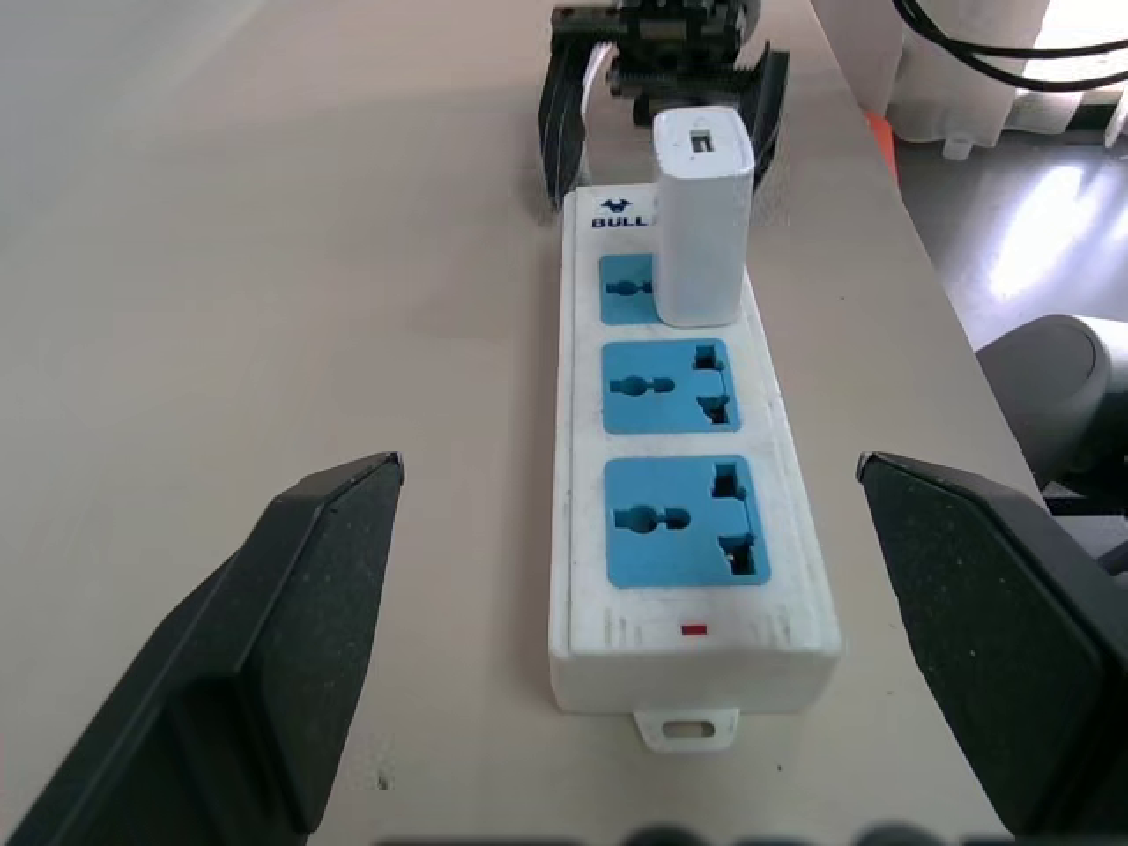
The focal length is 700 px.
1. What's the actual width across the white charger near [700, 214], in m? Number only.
0.022
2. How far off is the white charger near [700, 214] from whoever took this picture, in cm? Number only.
16.2
